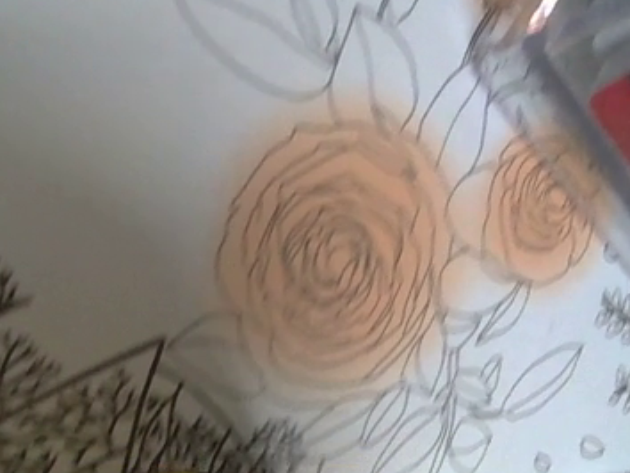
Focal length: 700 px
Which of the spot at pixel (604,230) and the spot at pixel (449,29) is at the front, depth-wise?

The spot at pixel (449,29).

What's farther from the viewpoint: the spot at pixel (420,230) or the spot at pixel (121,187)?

The spot at pixel (420,230) sits farther back.

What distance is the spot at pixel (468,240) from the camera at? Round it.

I'd estimate 0.11 meters.

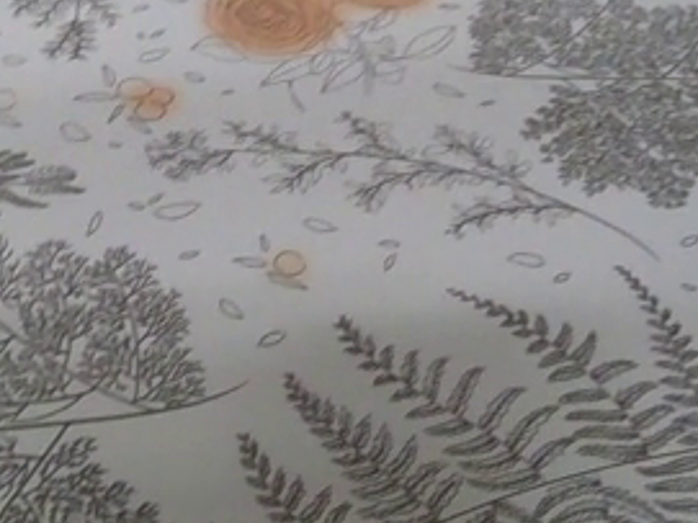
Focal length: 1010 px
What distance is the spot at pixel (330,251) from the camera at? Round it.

I'd estimate 0.25 meters.

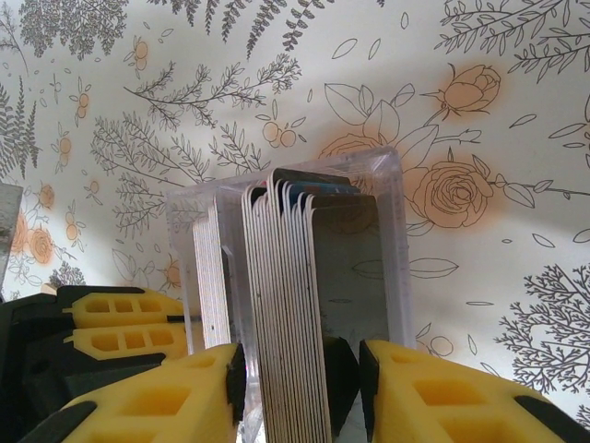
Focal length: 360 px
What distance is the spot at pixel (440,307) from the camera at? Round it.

I'd estimate 0.15 meters.

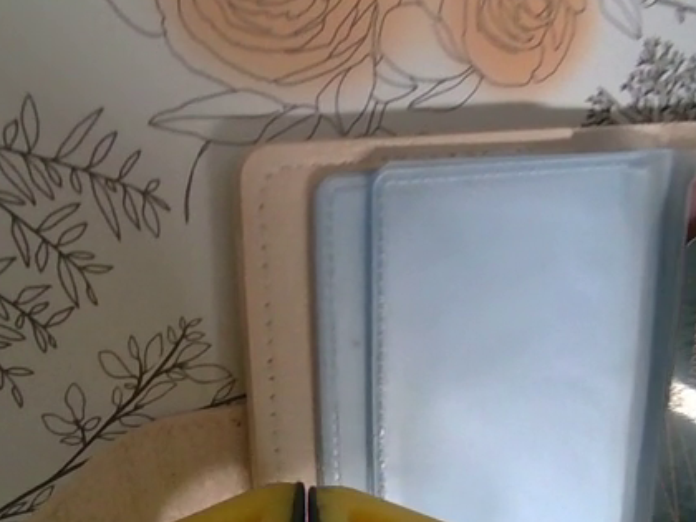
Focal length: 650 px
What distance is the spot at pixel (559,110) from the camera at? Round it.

I'd estimate 0.12 meters.

